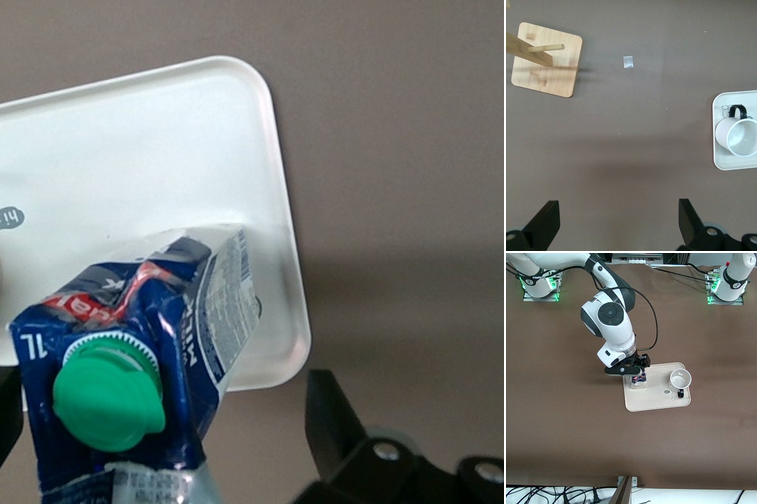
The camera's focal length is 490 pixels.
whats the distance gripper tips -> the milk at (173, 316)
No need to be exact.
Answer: Distance from the fingertips to the milk at (173, 316): 3 centimetres.
